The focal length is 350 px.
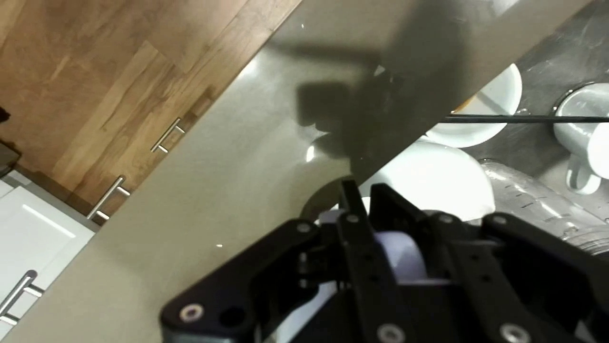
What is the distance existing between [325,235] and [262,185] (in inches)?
3.52

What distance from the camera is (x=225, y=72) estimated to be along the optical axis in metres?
1.097

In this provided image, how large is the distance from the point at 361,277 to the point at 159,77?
1.174 meters

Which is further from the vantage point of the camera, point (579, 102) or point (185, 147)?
point (579, 102)

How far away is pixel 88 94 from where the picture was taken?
1.136 meters

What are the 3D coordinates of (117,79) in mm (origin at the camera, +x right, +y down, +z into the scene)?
(-603, -295, 1114)

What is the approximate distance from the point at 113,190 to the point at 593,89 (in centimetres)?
139.1

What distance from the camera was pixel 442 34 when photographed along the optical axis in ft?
0.548

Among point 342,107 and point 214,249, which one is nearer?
point 342,107

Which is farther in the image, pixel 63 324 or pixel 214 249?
pixel 63 324

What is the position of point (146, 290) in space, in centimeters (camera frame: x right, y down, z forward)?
(-11.5, 8.5, 25.1)

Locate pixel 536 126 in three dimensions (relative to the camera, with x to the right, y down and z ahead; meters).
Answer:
(0.259, -0.051, 0.394)

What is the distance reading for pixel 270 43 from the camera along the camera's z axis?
17.1 centimetres

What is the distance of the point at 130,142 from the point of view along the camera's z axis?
121.9 cm

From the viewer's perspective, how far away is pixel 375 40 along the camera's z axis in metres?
0.169

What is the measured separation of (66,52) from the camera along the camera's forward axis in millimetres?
1073

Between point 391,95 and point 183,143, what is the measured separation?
0.116m

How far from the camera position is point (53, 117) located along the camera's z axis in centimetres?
117.6

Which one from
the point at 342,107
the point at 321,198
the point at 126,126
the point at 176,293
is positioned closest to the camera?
the point at 342,107

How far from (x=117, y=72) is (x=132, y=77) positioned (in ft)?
0.148

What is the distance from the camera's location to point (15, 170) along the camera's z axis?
1268mm

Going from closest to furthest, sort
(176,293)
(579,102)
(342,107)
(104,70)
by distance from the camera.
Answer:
(342,107) → (176,293) → (579,102) → (104,70)

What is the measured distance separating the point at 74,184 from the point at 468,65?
58.13 inches
